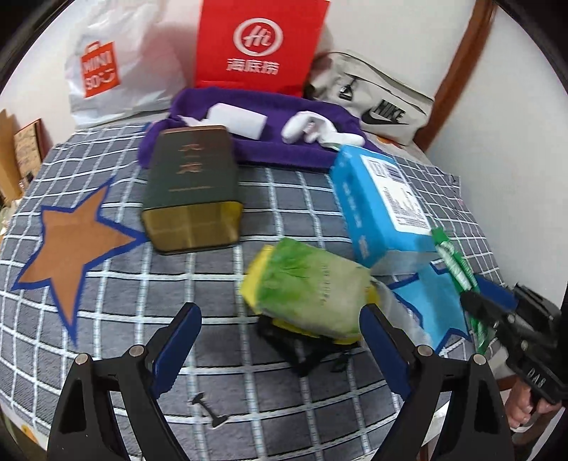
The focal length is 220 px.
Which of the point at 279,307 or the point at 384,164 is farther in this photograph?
the point at 384,164

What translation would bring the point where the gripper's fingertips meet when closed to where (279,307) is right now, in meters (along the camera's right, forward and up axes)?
(0.000, 0.003, -0.004)

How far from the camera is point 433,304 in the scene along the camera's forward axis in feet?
0.70

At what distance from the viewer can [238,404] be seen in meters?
0.13

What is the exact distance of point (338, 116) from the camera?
38.4 cm

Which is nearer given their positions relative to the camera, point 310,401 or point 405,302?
point 310,401

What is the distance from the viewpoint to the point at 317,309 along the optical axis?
132 mm

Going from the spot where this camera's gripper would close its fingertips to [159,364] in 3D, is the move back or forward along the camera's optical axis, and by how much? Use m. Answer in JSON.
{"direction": "back", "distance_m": 0.068}

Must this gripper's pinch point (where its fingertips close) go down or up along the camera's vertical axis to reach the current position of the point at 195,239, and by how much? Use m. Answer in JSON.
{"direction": "up", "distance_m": 0.041}

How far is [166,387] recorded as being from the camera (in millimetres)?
62

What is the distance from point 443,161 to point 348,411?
0.78m

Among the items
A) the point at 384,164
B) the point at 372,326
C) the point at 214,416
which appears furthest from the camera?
the point at 384,164

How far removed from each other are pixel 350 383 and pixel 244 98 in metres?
0.47

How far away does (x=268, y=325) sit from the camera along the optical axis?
0.501 ft

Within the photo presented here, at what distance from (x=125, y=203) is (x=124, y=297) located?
0.11 meters

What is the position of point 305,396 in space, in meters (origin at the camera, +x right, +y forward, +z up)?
(0.019, 0.142, -0.119)

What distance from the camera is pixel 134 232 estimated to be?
17.8 centimetres

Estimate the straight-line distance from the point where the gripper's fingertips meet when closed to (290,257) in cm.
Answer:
3.4

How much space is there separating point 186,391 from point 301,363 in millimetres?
93

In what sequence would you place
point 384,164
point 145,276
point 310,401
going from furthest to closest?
point 384,164, point 145,276, point 310,401

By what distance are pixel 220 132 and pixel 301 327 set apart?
196 millimetres

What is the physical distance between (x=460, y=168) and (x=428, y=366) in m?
0.74

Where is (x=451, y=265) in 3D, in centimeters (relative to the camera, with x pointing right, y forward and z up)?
(13.0, 13.0, -1.5)

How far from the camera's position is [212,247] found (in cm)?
19.3

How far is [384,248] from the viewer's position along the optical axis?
17.4 cm

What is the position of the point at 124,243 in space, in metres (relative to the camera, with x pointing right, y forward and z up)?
(-0.149, 0.169, 0.003)

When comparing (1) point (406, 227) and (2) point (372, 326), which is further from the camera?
(1) point (406, 227)
